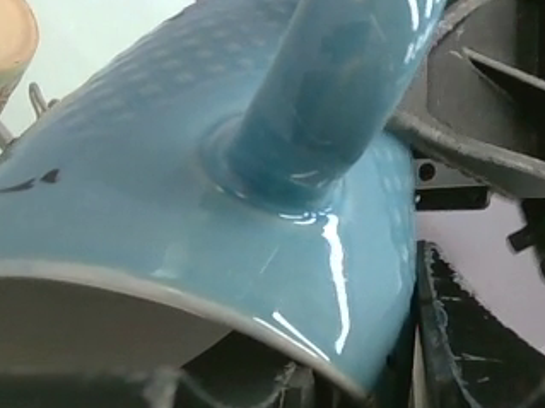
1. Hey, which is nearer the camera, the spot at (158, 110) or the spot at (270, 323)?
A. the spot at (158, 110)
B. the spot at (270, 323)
B
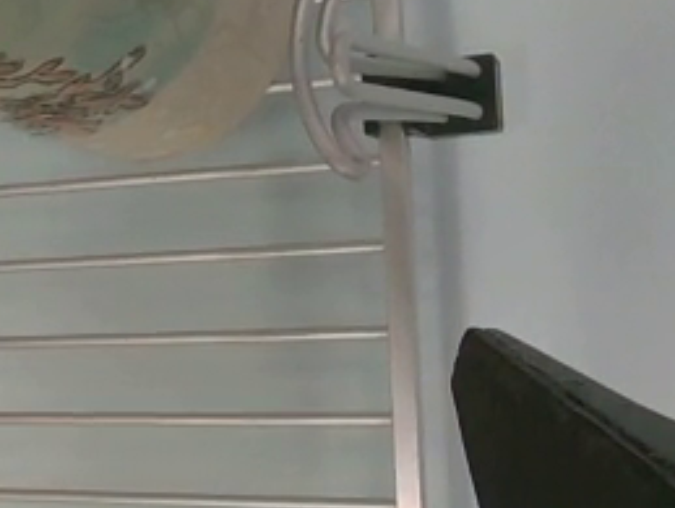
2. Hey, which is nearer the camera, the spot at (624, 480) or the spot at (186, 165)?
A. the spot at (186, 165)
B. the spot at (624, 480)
B
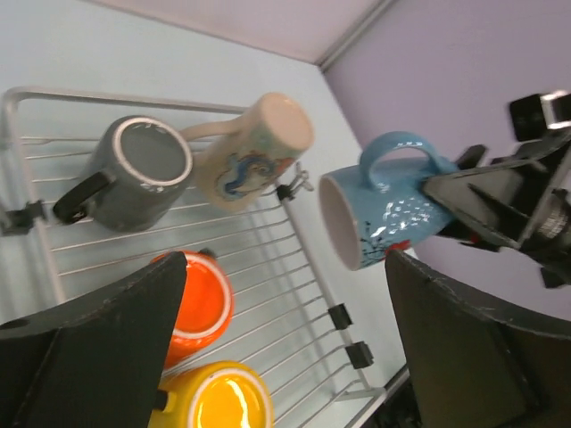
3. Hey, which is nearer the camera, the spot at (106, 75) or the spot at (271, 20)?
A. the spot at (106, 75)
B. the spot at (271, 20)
A
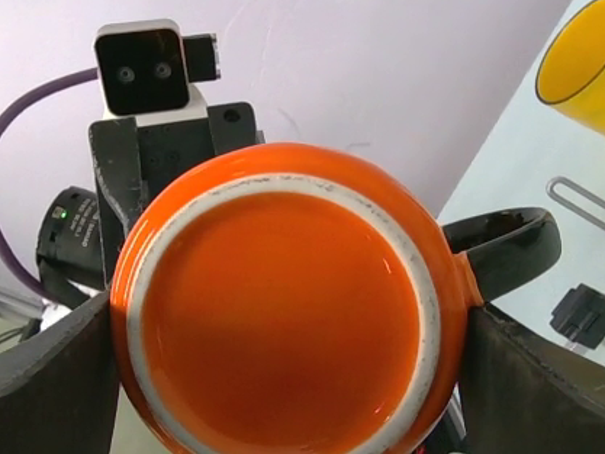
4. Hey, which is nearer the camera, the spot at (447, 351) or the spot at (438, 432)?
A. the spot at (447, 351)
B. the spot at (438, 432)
A
